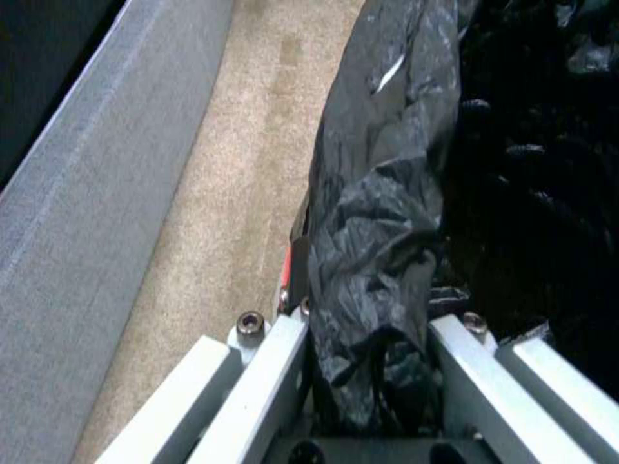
pixel (155,35)–pixel (459,425) distance (m)	0.48
pixel (155,35) depth (m)	0.42
3D dist pixel (525,363) to pixel (187,256) (m)	0.45
